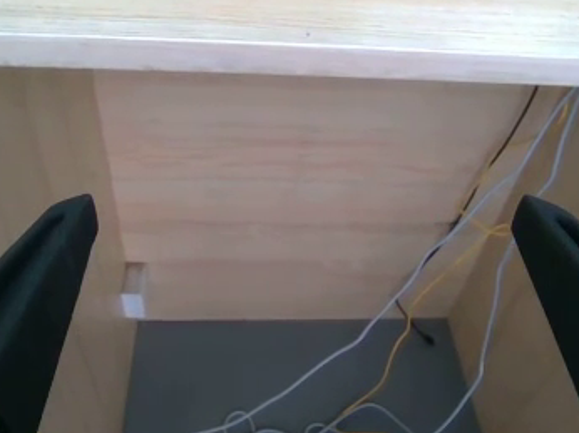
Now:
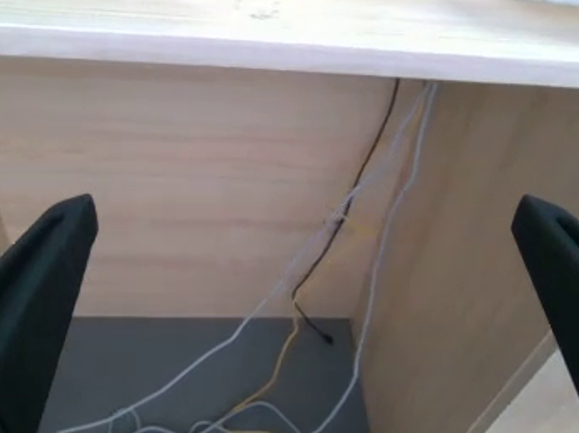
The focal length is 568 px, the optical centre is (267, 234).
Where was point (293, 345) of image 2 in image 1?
[401, 346]
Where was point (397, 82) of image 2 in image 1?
[534, 88]
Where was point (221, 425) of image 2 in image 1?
[335, 427]
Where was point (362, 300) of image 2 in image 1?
[470, 300]
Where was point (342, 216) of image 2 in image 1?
[461, 217]
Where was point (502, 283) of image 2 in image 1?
out of view
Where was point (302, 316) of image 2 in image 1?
[406, 317]
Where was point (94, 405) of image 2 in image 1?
[207, 409]
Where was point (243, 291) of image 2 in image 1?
[346, 293]
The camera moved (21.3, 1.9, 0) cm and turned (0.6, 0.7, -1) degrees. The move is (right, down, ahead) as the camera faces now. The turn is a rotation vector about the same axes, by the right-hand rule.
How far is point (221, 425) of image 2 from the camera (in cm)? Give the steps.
Match in image 1: (335, 427)
Lens distortion: small
Corrected for the turn = (335, 427) rotated by (-0.6, -0.7, 1) degrees = (325, 434)
Shift in x = 325 − 221 = 104 px
Pixels from centre = 325 − 267 = 58 px
Depth = (focal length × move right − pixels from centre × move ahead) / shift = (568 × 21.3 − 58 × 0) / 104 = (12098.4 − 0) / 104 = 12098.4 / 104 = 116.3 cm
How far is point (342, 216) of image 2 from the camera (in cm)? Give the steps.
Match in image 1: (461, 217)
Lens distortion: small
Corrected for the turn = (461, 217) rotated by (-0.6, -0.7, 1) degrees = (453, 226)
Shift in x = 453 − 342 = 111 px
Pixels from centre = 453 − 267 = 186 px
Depth = (focal length × move right − pixels from centre × move ahead) / shift = (568 × 21.3 − 186 × 0) / 111 = (12098.4 − 0) / 111 = 12098.4 / 111 = 109.0 cm
